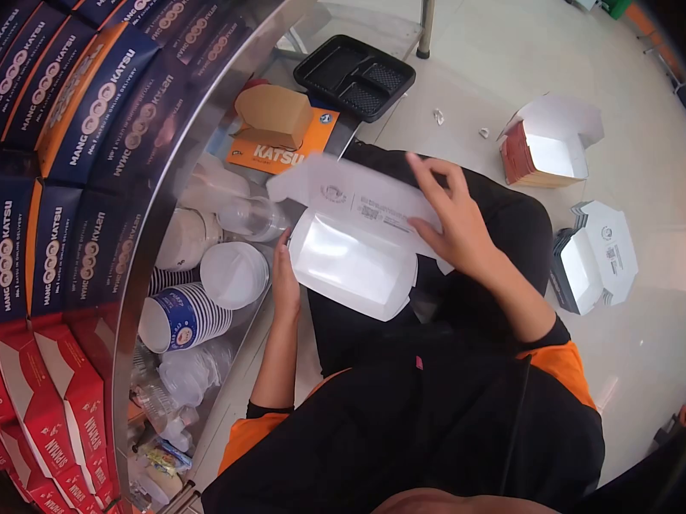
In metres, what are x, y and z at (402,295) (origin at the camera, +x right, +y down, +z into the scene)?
(0.098, 0.063, 0.425)

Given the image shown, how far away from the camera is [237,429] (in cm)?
34.5

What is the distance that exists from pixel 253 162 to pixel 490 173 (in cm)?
57.3

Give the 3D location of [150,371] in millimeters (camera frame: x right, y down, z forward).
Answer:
(-543, 325, 552)

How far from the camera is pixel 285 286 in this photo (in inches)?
15.42

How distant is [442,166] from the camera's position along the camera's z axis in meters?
0.248

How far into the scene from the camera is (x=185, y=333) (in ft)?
1.317

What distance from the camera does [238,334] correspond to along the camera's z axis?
644 mm

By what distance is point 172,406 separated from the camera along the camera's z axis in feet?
1.609

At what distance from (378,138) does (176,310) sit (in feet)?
1.951

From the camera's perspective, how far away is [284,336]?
384 mm

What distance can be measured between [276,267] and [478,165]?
54.9 centimetres

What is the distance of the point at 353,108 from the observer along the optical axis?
47.0 centimetres

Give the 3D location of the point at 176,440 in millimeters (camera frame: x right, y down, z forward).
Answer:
(-530, 593, 570)

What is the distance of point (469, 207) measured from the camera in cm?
25.3
